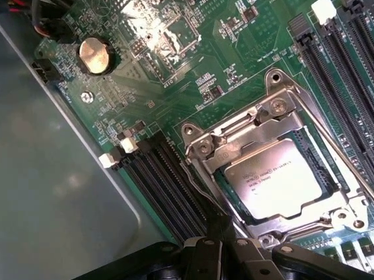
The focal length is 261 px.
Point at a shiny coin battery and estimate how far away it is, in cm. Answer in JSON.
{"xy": [95, 55], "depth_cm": 14.8}
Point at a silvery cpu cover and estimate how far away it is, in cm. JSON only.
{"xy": [247, 129], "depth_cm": 13.6}
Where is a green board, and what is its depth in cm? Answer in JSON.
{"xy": [185, 75], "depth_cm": 14.2}
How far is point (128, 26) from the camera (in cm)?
14.2
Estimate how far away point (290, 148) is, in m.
0.13
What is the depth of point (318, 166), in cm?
13.5
